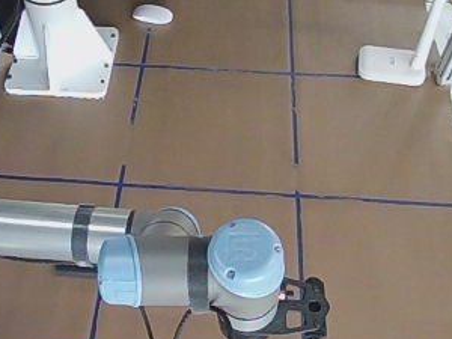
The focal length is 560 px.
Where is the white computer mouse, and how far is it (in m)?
(151, 14), 1.571 m
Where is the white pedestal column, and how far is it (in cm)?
(59, 50), 138.1 cm
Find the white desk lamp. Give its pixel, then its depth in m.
(380, 64), 1.452 m
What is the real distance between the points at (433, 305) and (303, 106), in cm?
57.3
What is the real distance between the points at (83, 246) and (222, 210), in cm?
55.7
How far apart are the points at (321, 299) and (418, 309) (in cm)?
50.0
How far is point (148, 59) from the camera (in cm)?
150.1
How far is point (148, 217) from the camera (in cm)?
70.7
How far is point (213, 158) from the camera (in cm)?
129.9
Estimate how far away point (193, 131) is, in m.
1.346
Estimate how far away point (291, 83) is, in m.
1.446
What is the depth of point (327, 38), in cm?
155.8
